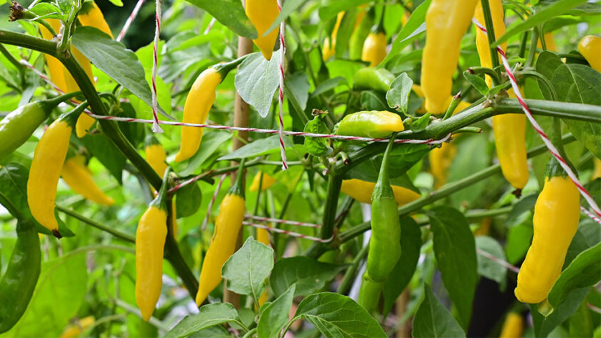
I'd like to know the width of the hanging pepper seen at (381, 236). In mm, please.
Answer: 15 millimeters
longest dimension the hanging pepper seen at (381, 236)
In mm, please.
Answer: 94 millimeters
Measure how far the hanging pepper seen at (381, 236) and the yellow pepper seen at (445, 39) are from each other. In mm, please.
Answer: 121 millimeters
